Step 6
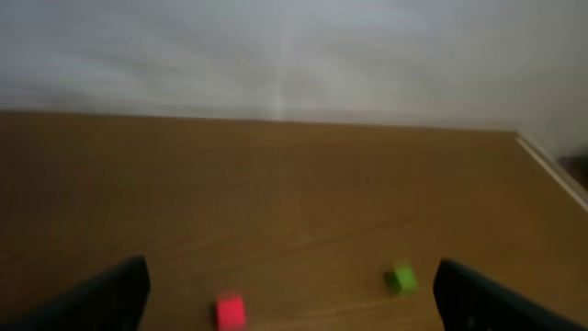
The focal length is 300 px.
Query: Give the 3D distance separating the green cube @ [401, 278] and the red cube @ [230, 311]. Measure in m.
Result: 0.223m
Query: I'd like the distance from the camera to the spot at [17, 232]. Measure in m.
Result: I'd say 0.330m.
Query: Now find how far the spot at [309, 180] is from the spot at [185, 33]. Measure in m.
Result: ~0.305m
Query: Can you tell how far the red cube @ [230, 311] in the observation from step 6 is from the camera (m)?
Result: Approximately 0.307m.
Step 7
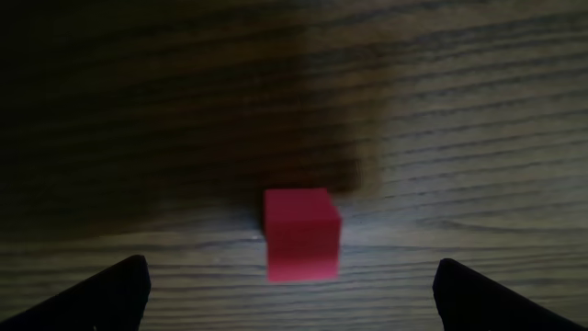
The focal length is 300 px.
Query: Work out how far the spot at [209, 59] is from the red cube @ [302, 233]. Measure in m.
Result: Roughly 0.069m in a straight line.
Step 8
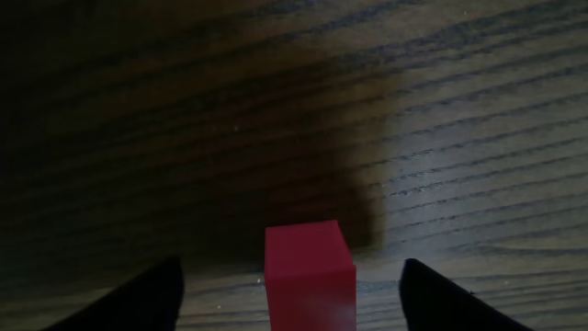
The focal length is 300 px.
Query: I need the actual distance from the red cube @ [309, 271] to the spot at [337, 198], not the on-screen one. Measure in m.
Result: approx 0.031m
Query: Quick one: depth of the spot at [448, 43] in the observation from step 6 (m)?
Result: Maybe 0.600m.
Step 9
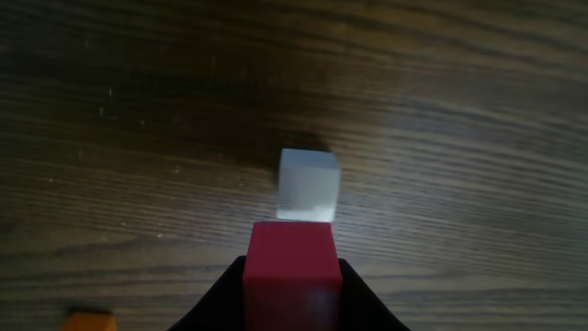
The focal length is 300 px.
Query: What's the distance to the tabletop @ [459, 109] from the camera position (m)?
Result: About 0.145m.
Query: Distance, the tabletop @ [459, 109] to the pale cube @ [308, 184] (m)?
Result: I get 0.085m.
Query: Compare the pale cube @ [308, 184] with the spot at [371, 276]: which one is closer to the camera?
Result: I'd say the pale cube @ [308, 184].
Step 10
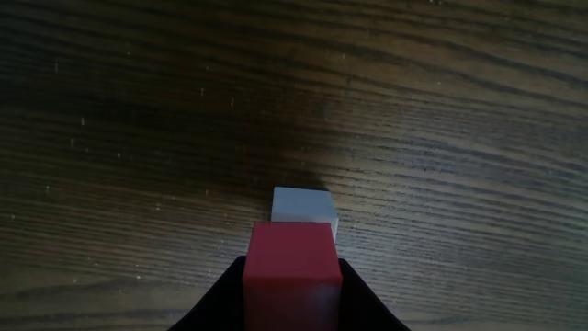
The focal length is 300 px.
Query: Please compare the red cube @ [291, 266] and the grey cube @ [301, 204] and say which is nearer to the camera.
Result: The red cube, by the look of it.
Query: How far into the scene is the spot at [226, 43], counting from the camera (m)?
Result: About 0.119m.
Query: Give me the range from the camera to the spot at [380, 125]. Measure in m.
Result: Close to 0.129m.
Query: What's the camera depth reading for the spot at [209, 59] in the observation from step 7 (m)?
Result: Approximately 0.104m.
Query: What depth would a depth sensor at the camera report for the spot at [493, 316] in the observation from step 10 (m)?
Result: It's roughly 0.161m from the lens.
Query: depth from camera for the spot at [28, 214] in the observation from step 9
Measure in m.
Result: The camera is 0.165m from the spot at [28, 214] in the observation from step 9.
